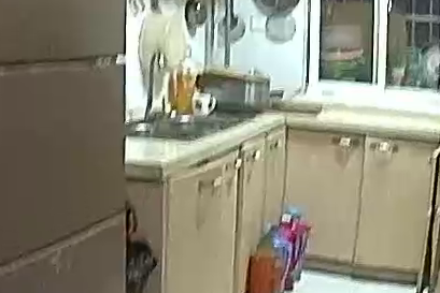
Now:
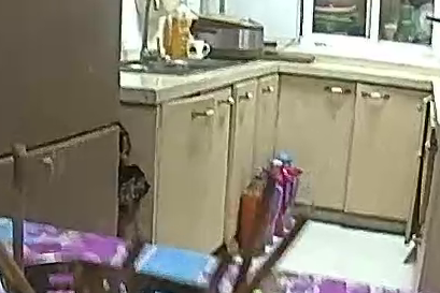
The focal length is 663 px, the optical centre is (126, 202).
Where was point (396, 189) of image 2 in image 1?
[406, 239]
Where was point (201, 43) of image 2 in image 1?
[207, 98]
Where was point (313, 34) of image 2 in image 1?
[320, 83]
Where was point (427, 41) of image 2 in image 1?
[435, 86]
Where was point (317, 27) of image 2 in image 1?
[324, 74]
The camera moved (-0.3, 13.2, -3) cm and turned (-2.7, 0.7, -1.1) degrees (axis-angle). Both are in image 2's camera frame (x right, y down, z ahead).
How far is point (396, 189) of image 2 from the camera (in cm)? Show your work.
Same point in image 1: (406, 239)
Lens distortion: too large to triangulate
Depth ≈ 305.5 cm
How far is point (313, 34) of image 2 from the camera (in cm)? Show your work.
Same point in image 1: (320, 83)
Lens distortion: too large to triangulate
Depth ≈ 355.4 cm
